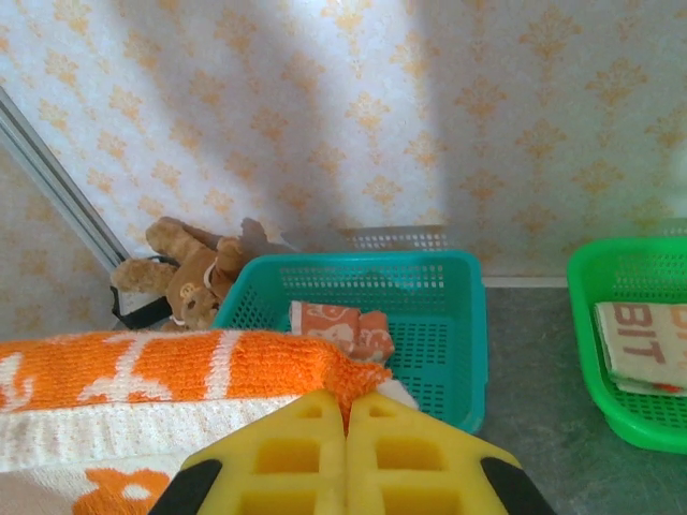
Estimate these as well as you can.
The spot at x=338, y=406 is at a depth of 8.3 centimetres.
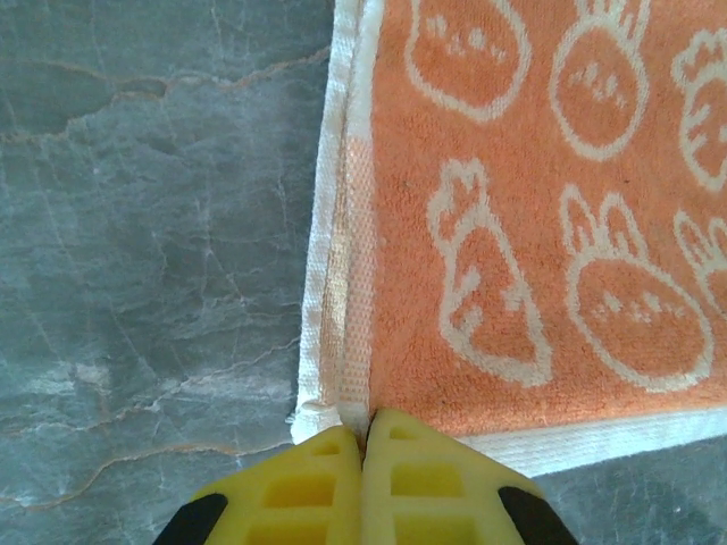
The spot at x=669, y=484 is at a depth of 22.4 centimetres.
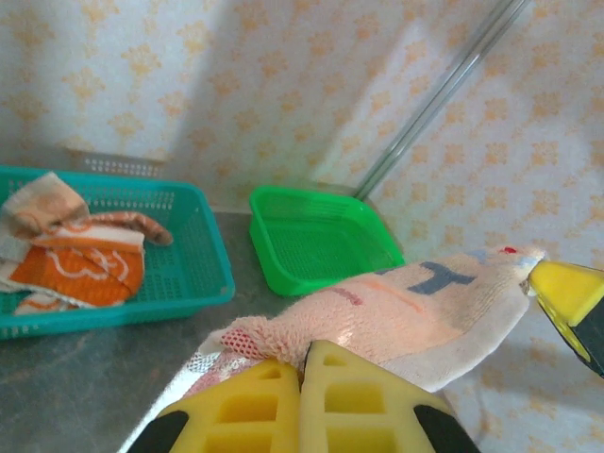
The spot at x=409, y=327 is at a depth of 13.1 centimetres.
